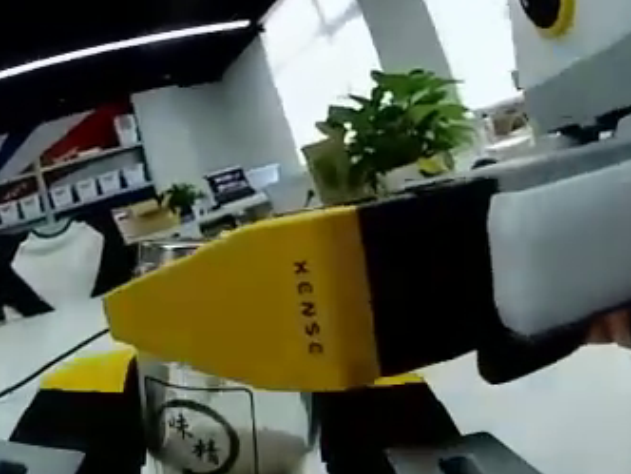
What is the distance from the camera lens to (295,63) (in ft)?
13.037

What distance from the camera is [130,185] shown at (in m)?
4.755

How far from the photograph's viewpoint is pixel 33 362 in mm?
581

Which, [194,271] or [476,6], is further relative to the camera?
[476,6]

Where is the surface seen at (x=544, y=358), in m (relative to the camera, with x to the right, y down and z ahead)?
(0.041, 0.022, 0.060)

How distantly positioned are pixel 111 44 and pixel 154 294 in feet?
13.153

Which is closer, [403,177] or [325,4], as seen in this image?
[403,177]

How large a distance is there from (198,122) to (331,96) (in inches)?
94.92

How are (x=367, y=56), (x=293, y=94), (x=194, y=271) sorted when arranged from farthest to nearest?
(x=293, y=94), (x=367, y=56), (x=194, y=271)

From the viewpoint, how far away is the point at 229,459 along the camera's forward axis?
0.086 metres

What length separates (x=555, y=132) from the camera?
11.5 cm

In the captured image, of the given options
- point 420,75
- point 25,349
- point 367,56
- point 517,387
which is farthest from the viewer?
point 367,56

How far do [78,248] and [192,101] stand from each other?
184.04 inches

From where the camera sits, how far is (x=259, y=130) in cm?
509.9

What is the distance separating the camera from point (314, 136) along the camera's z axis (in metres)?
4.179

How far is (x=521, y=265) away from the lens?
5.1cm

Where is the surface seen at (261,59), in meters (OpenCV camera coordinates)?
(-0.603, -2.105, 4.428)

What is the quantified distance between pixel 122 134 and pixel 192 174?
1.114 m

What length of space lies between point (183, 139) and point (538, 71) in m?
5.530

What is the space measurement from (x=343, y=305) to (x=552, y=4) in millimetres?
106

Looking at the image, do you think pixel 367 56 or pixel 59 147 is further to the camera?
pixel 59 147

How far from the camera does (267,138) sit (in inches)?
195.91

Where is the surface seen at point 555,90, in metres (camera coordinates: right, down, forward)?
(0.079, -0.041, 0.105)
